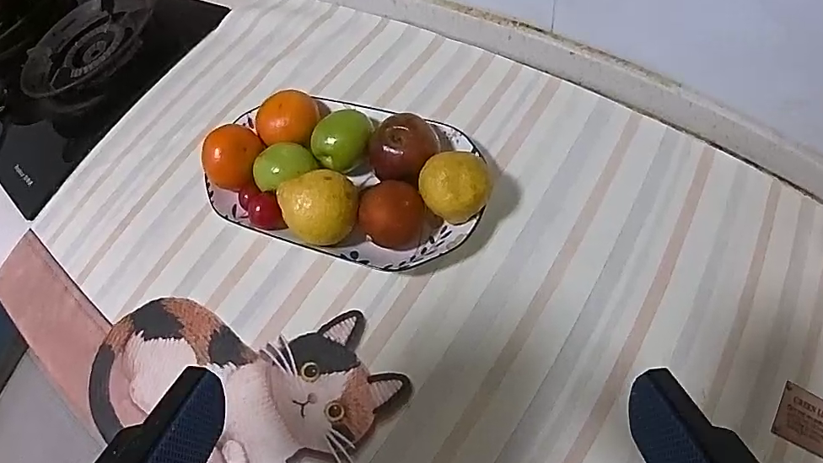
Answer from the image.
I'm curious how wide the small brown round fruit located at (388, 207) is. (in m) 0.051 m.
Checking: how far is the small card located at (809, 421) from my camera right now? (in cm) 33.0 cm.
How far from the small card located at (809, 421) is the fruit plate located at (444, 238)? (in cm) 36.1 cm.
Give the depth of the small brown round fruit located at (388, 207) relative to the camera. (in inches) 15.9 in.
